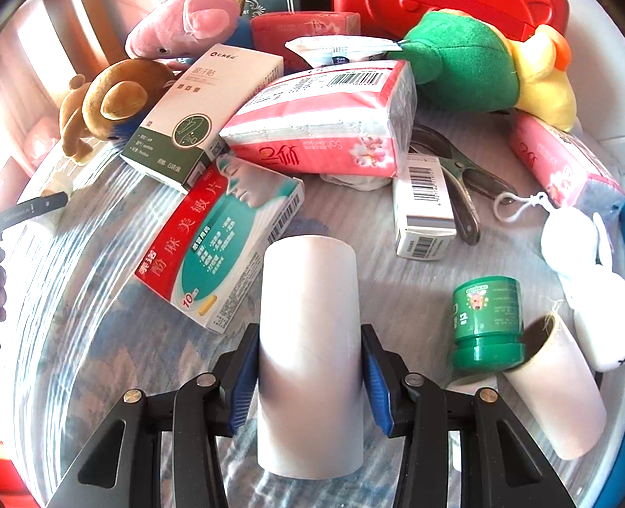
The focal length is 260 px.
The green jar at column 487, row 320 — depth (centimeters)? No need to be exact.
I'd say 9 cm.
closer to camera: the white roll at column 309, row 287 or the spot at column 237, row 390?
The spot at column 237, row 390 is closer.
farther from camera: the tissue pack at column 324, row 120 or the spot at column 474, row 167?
The spot at column 474, row 167 is further away.
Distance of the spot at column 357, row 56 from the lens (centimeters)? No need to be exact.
Estimated at 13 cm.
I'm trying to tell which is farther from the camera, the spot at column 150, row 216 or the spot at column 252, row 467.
The farther one is the spot at column 150, row 216.
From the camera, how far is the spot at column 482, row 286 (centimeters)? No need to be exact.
Approximately 10 cm.
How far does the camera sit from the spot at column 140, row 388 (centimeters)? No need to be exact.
12 cm or so.
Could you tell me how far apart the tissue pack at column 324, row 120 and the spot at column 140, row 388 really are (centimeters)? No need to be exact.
About 19 cm apart.
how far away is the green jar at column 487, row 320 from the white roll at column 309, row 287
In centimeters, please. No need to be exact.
About 8 cm, straight-line.
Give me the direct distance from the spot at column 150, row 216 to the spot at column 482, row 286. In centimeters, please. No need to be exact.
Around 23 cm.
